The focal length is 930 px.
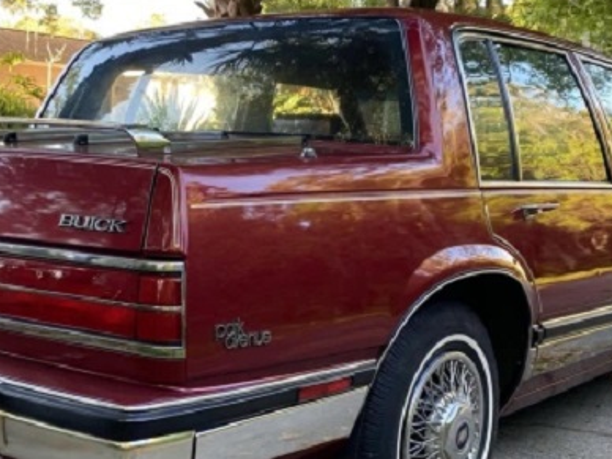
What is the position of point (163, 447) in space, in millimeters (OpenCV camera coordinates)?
(-338, 516, 2182)

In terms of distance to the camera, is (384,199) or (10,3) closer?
(384,199)

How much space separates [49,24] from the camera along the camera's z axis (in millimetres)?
32303

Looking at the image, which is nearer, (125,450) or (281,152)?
(125,450)

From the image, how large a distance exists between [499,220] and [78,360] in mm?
1717

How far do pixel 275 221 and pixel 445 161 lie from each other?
947mm

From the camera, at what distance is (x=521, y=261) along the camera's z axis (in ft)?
11.6

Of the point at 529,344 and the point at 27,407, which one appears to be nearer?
the point at 27,407

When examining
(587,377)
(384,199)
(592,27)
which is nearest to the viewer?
(384,199)

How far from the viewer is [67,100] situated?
4.21m

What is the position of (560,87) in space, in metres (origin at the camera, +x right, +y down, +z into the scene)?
(1.13, -0.63, 4.28)

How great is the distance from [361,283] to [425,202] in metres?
0.46

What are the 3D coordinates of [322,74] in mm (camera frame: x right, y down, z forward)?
(60, -582, 3552)

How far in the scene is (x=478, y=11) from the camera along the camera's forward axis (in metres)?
14.9

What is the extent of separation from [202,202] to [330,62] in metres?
1.37

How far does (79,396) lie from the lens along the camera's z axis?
2236 mm

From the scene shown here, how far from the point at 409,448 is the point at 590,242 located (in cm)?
147

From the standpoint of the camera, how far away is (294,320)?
2.54 metres

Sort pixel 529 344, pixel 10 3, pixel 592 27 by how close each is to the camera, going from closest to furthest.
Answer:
pixel 529 344 → pixel 592 27 → pixel 10 3

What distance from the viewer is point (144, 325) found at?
7.40 ft

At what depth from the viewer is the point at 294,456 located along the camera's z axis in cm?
261

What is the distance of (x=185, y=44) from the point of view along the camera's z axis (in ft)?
12.9

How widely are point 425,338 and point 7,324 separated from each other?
1.34 meters
